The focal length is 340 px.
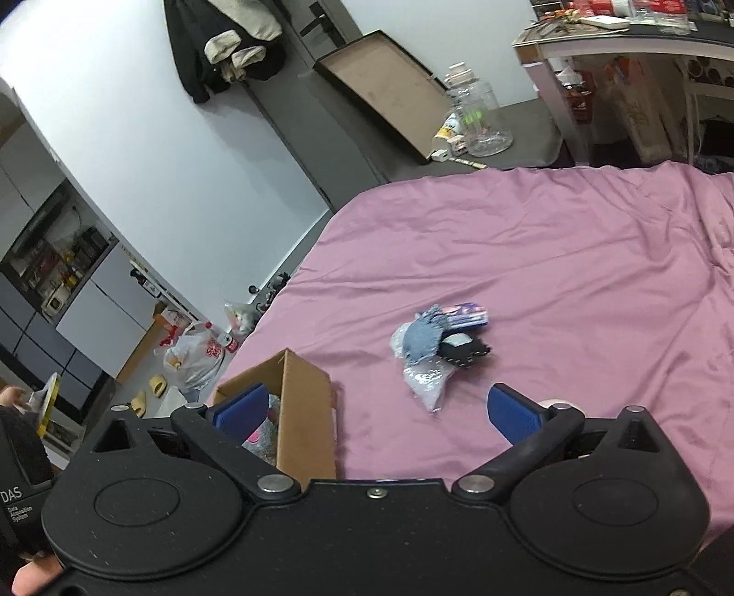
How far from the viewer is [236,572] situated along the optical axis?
0.111 ft

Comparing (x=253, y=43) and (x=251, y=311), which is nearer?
(x=253, y=43)

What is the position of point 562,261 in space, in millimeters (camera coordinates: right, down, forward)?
(220, -51, 367)

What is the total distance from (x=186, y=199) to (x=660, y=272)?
153.8 cm

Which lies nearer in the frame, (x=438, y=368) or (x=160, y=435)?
(x=160, y=435)

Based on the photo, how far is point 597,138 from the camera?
720 millimetres

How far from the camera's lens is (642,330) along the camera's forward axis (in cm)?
26.6

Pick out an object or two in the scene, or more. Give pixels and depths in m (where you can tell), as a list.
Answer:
- box (304,413): 0.344 m
- clear bag (426,383)
- plush (263,436)

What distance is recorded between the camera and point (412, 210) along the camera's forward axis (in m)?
0.616

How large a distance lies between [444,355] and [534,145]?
22.24 inches

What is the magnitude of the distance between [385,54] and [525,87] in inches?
16.85

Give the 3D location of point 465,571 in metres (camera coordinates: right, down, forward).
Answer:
(0.012, 0.038, 0.036)

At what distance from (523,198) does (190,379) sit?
1.487 metres

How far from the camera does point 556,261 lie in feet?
1.220

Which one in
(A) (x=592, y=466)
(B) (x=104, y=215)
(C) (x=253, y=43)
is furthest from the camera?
(B) (x=104, y=215)

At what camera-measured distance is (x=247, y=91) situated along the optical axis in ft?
4.364

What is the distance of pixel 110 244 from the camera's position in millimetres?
1882

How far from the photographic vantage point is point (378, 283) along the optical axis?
0.526 m
